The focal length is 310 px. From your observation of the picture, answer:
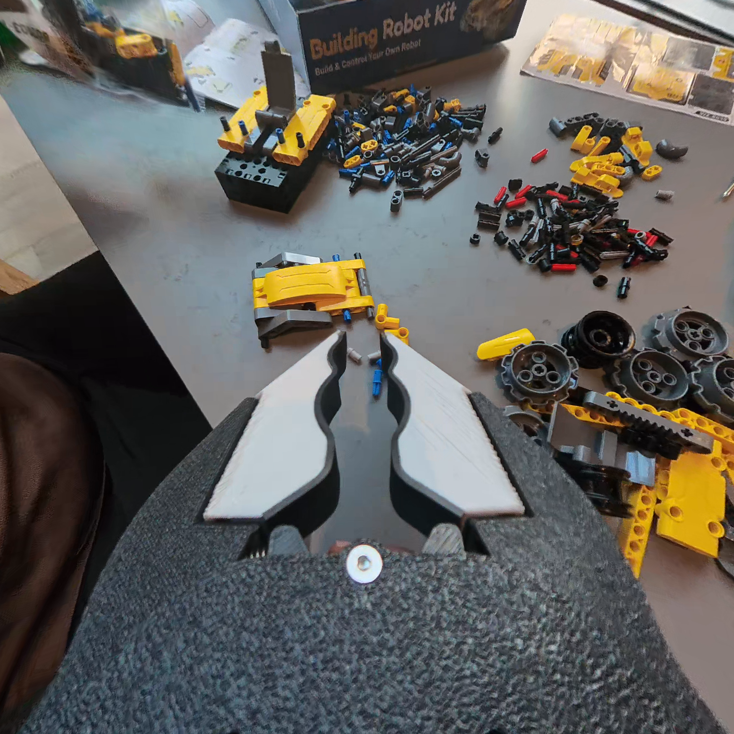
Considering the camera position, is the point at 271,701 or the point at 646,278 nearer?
the point at 271,701

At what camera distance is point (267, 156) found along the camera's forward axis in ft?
0.782

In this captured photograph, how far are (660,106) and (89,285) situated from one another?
625mm

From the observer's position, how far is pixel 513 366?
0.182m

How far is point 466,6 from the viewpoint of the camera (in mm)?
283

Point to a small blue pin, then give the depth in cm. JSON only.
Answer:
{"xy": [376, 382], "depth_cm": 18.9}

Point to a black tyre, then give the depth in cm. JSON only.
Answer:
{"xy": [600, 337], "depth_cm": 18.8}

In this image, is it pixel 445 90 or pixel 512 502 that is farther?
pixel 445 90

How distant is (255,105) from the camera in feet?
0.823

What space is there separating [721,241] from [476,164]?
0.613 feet

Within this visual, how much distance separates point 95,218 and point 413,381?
0.315 meters

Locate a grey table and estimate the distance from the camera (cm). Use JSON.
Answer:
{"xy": [166, 206], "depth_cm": 25.9}

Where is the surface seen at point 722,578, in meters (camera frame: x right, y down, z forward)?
(0.173, 0.103, 0.149)

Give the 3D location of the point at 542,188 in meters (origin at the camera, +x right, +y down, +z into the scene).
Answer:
(0.138, -0.141, 0.243)

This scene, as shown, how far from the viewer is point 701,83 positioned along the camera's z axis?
0.949ft

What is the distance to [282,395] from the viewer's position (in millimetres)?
96

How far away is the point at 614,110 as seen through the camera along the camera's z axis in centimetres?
28.2

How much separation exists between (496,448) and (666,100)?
415 mm

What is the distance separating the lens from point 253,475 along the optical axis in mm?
71

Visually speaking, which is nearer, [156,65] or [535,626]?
[535,626]

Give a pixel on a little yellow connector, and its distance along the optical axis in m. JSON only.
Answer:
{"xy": [390, 320], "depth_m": 0.203}
